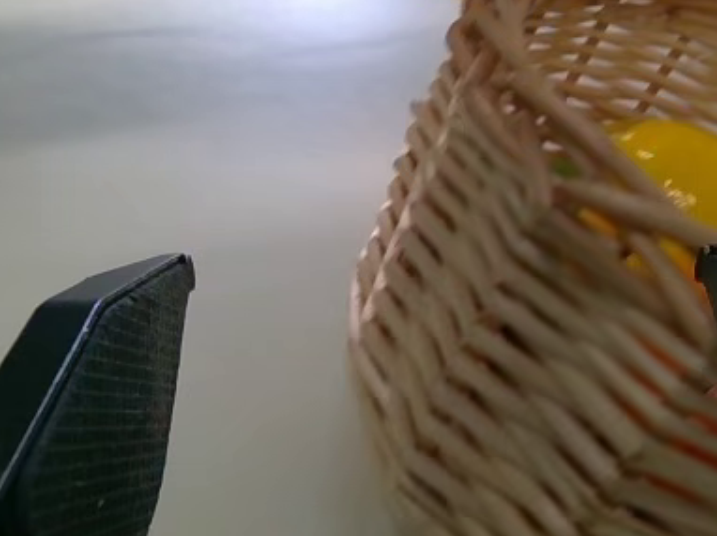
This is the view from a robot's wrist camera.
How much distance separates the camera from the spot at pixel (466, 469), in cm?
15.2 cm
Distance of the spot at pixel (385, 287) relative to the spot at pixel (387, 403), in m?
0.028 m
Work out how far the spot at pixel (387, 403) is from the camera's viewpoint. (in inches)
7.0 in
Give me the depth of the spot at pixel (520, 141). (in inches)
5.0 in
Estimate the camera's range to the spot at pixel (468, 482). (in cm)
15.4 cm
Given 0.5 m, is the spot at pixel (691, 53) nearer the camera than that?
yep
